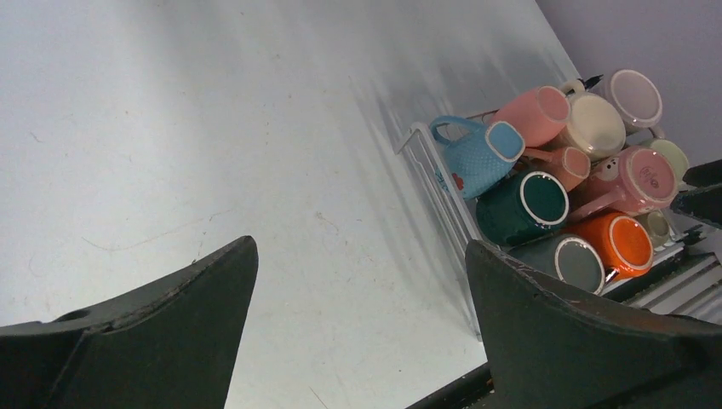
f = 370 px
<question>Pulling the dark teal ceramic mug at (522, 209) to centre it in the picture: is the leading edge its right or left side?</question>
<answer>left</answer>
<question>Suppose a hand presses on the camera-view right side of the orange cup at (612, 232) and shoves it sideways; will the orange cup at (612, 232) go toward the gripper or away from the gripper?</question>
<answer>toward the gripper</answer>
